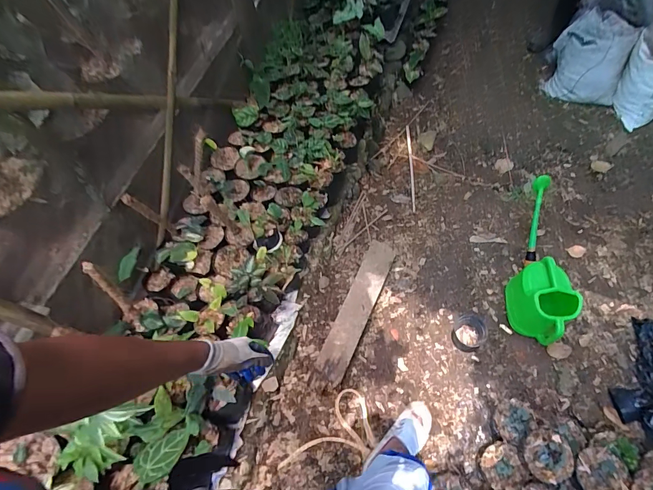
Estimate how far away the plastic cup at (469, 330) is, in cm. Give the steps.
Opposite edges: (469, 313), (469, 352)
Actual size ≈ 15.0 cm
Size in pixels = 352 − 313 = 39 px
Focal length ≈ 360 px
Depth = focal length × actual size ÷ size in pixels = 360 × 15.0 ÷ 39 = 138.5 cm
